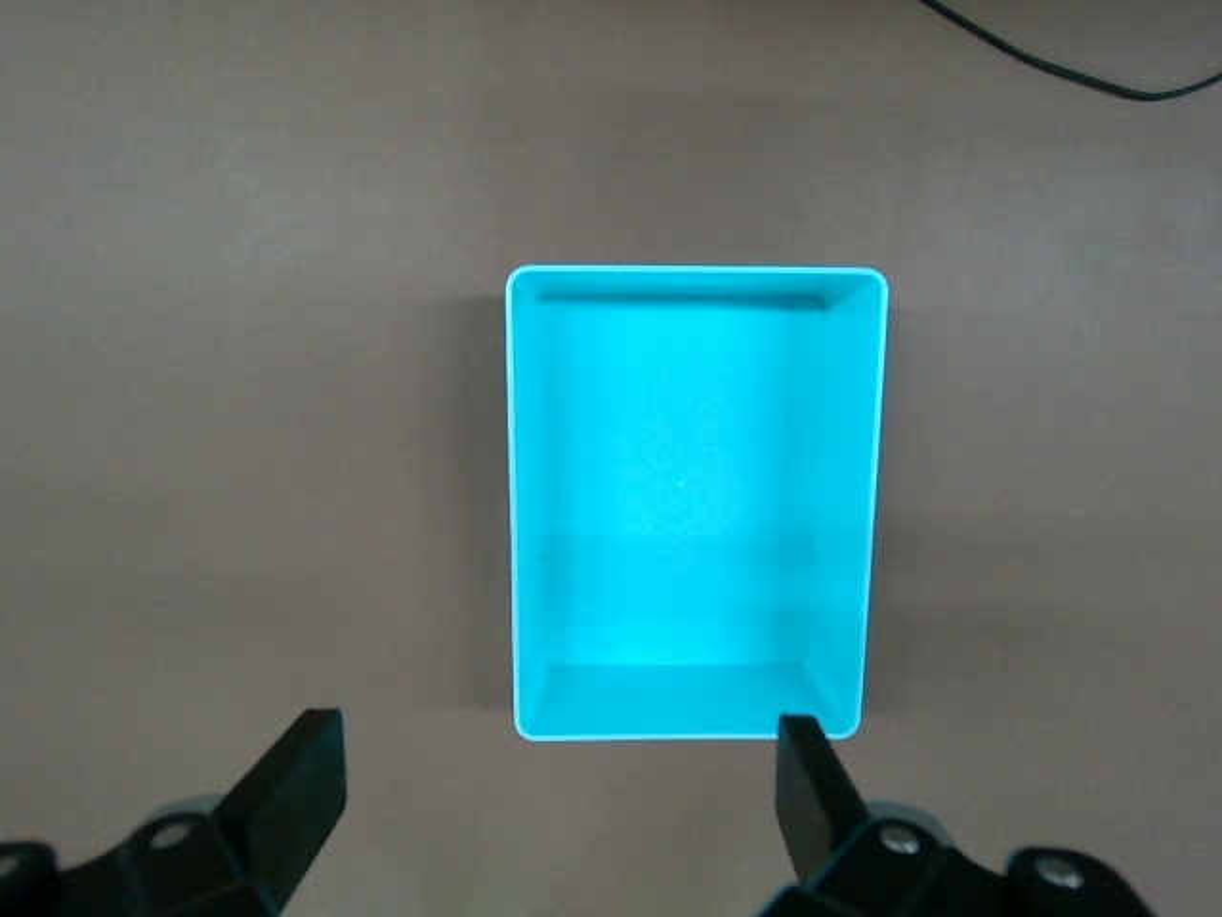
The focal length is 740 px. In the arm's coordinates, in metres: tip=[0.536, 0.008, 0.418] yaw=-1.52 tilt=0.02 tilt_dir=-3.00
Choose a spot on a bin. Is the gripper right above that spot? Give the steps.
Bin: pixel (514, 497)
Where the gripper would land: (595, 465)
Offset right in the image ≈ -0.050 m
Offset up in the image ≈ -0.005 m
Image right, in the arm's axes = (cos(yaw), sin(yaw)) = (cos(-1.52), sin(-1.52)) = (0.051, -0.999)
Image up, in the arm's axes = (-sin(yaw), cos(yaw)) = (0.999, 0.051)
Move = offset right * image right + offset up * image up = -0.050 * (0.051, -0.999) + (-0.005) * (0.999, 0.051) = (-0.008, 0.050) m
Goal = tip + move = (0.536, 0.008) + (-0.008, 0.050) = (0.528, 0.058) m
Distance to move = sqrt((-0.008)^2 + 0.050^2) = 0.051 m
Lined up (within 0.02 m)? 0.051 >= 0.02, so no
